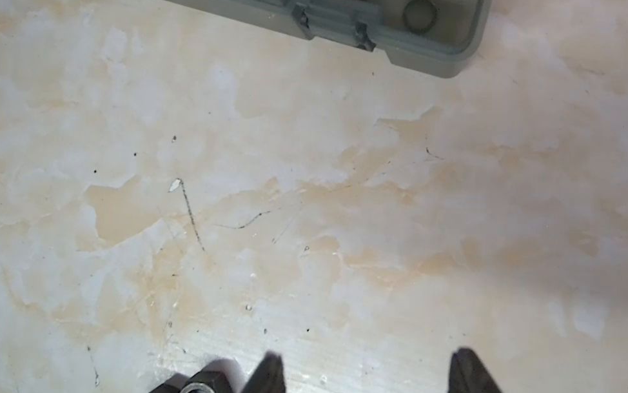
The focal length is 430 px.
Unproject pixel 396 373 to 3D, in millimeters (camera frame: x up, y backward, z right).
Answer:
(-68, -192, 36)

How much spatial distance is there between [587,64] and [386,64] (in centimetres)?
8.7

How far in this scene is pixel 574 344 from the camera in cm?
17.2

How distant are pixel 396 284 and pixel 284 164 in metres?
0.071

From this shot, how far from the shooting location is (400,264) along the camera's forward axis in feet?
0.628

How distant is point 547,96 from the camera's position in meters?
0.172

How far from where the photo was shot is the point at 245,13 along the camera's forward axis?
0.631 feet

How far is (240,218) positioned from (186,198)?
0.095 ft

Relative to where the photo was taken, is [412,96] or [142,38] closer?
[412,96]

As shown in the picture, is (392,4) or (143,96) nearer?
(392,4)

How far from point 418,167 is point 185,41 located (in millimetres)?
131

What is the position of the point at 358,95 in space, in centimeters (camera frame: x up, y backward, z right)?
(4.4, -19.6, 2.1)

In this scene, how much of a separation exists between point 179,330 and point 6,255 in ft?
0.337

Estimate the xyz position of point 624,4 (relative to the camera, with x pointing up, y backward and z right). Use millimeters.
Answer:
(77, -163, 133)

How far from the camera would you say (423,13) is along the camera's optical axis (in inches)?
7.29

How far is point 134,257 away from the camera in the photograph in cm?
22.7

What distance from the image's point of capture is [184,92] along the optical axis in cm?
22.1

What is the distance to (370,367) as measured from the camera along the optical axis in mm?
195

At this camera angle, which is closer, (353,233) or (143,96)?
(353,233)

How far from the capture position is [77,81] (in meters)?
0.239

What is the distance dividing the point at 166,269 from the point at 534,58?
0.192 metres
